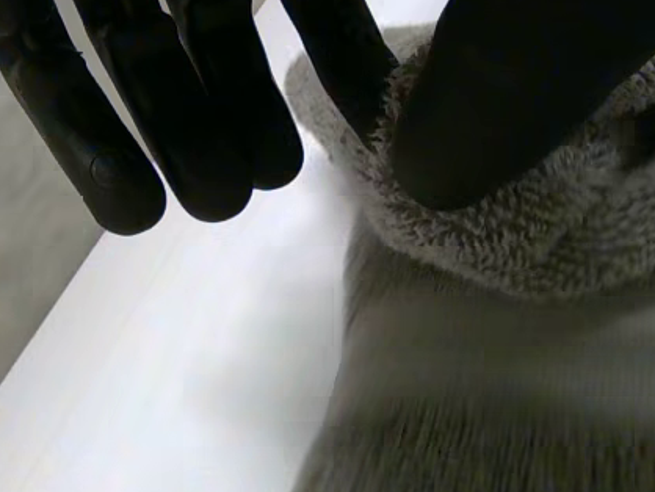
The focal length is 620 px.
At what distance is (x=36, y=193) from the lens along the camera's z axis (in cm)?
54.2

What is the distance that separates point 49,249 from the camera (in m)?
0.550

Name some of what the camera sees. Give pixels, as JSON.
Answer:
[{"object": "grey towel", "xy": [566, 376]}]

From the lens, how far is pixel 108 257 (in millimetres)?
519

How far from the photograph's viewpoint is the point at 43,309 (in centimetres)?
54.4

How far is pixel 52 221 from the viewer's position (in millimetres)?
552

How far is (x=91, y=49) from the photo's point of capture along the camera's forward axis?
0.576 metres
